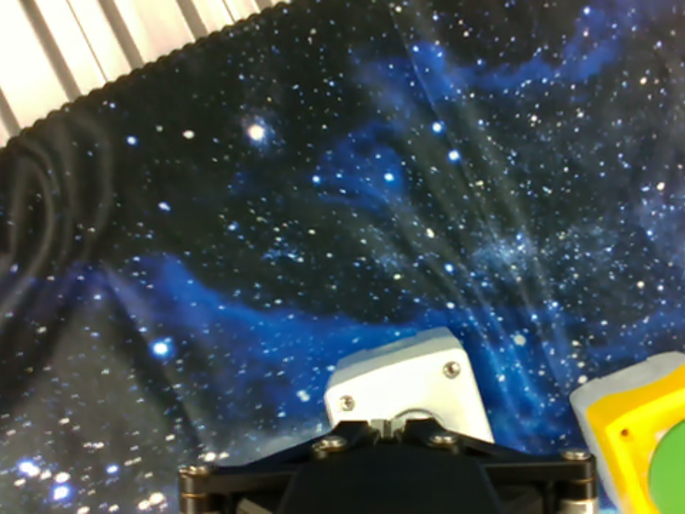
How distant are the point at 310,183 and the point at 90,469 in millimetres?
211

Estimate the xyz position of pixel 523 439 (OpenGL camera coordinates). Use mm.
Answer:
(106, -107, -372)

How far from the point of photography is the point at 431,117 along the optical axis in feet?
1.204

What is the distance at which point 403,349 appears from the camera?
1.089ft

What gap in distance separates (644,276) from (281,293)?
0.211 meters

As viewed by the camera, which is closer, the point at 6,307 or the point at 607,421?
the point at 607,421

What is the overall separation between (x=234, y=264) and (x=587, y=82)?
228mm

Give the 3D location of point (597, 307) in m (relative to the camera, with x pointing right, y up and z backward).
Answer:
(0.149, -0.030, -0.367)

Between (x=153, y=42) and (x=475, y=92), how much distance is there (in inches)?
7.25

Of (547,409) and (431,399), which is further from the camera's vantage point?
(547,409)

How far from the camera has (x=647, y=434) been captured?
0.994 feet

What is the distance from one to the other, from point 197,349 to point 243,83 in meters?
0.155

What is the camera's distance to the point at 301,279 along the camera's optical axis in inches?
14.85

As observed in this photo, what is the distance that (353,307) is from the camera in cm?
37.6

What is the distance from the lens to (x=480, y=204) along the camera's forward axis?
1.202 feet

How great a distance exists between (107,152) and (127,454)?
0.572 ft

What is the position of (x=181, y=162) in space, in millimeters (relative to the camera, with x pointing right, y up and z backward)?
(-91, 54, -377)

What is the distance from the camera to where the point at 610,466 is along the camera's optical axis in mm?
330

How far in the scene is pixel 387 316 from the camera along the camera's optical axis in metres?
0.374

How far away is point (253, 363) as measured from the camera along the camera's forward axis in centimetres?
38.1
